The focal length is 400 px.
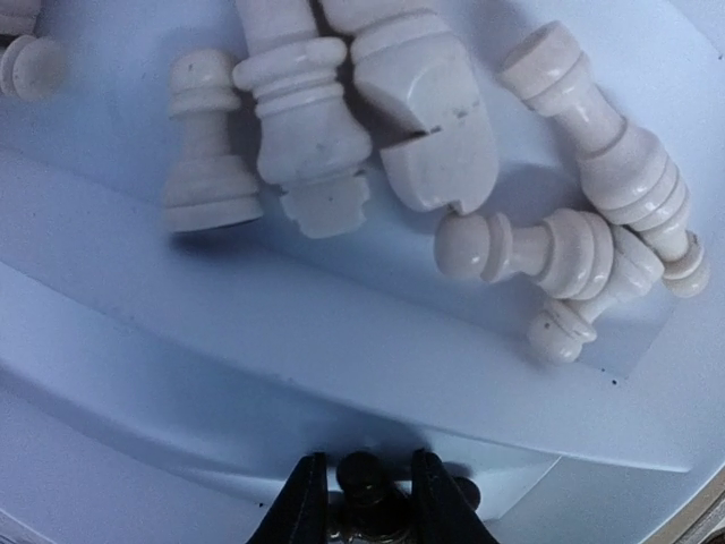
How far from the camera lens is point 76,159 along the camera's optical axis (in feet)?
0.23

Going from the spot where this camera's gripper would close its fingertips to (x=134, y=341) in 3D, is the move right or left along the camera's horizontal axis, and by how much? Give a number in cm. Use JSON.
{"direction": "left", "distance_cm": 5.4}

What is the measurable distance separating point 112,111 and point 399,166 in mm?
58

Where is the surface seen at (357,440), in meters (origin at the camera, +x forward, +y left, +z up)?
(0.083, 0.001, -0.037)

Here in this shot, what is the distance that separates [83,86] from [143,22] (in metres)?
0.02

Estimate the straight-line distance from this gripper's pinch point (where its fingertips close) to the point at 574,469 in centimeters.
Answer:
7.0

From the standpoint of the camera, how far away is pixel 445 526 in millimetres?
61

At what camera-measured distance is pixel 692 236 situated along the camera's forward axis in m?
0.07

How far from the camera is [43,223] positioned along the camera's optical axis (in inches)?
2.56

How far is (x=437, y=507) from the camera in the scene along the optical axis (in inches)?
2.65

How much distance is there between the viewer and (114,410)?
0.299 ft

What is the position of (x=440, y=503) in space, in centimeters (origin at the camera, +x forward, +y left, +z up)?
(6.8, -1.5, -4.5)

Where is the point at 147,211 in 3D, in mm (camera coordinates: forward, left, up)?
(75, 45, 13)

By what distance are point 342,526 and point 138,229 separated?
7.9cm

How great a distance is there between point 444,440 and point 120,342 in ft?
0.25

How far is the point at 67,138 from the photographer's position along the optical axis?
6.6 cm

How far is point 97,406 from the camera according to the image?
91 mm

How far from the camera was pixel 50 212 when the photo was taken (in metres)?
0.07

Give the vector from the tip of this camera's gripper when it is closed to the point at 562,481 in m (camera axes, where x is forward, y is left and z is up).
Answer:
(0.015, -0.065, -0.018)

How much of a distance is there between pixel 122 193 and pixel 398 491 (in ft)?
0.30

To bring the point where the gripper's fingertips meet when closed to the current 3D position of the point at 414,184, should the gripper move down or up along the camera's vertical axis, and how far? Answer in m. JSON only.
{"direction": "up", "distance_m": 0.065}

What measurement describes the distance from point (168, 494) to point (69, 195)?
0.10 m

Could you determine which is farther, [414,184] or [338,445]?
[338,445]

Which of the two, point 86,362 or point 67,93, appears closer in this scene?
point 67,93
